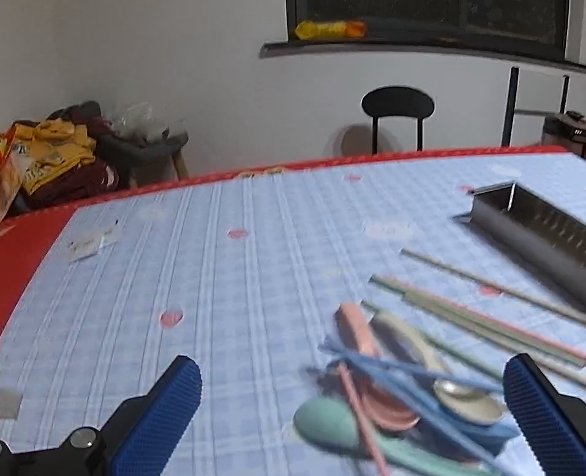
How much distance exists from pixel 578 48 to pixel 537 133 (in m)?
0.54

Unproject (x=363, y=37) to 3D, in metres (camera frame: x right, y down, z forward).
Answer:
(0.230, -0.736, 1.220)

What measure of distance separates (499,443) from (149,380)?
27.9 centimetres

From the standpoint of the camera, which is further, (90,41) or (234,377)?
(90,41)

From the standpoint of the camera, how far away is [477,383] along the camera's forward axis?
235 millimetres

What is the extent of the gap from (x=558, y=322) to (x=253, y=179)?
19.71 inches

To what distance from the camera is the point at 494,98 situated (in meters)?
1.39

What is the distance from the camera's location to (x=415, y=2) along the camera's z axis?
1.26m

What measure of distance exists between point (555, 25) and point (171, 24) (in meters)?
1.77

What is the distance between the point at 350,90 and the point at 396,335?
119.3cm

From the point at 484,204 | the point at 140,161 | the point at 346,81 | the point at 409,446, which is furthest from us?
the point at 346,81

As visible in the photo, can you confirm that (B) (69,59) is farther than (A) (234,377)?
Yes

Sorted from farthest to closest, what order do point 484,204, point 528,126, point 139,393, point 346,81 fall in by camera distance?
point 528,126 > point 346,81 > point 484,204 > point 139,393

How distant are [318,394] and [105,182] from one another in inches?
31.07

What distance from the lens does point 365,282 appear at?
0.38 m

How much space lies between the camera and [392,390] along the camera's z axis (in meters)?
0.23

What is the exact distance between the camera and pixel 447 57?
4.208 ft

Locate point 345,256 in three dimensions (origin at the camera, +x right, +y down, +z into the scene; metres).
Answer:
(0.058, 0.021, 0.420)

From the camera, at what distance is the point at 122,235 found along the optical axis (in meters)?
0.51

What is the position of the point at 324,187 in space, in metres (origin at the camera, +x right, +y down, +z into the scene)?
(0.048, -0.078, 0.581)

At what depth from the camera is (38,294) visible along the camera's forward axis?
40.8cm

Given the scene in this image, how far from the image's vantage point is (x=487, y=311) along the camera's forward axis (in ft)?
1.04

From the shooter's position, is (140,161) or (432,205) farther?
(140,161)
